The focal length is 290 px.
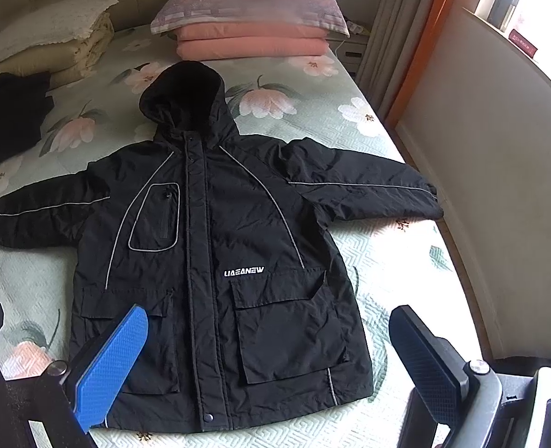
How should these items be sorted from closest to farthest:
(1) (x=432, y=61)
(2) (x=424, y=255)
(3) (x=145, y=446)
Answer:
1. (3) (x=145, y=446)
2. (2) (x=424, y=255)
3. (1) (x=432, y=61)

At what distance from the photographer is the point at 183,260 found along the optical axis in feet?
1.711

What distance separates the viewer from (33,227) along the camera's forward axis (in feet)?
1.633

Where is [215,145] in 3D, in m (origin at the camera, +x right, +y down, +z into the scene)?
(-0.147, -0.193, 0.676)

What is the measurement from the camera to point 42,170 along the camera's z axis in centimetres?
62.2

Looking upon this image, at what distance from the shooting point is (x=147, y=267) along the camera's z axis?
502mm

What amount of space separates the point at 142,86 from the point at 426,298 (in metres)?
1.058

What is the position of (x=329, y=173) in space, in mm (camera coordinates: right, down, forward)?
(128, -118, 659)

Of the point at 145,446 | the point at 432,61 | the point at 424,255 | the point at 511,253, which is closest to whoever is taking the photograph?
the point at 145,446

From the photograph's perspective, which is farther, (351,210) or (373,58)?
(373,58)

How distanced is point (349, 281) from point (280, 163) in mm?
308

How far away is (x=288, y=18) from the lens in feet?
2.830

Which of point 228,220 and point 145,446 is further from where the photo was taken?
point 228,220

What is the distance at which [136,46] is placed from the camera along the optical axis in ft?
3.324

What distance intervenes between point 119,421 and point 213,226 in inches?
16.67

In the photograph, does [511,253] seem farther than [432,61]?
No

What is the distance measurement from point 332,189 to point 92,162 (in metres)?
0.584

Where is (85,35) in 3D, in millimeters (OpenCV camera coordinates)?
(-710, -715, 724)

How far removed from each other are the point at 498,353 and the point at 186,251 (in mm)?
1434

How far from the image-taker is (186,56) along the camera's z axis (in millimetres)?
916

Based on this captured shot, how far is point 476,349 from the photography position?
497mm

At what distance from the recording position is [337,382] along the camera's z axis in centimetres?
42.9

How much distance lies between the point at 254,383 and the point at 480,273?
124.4 cm
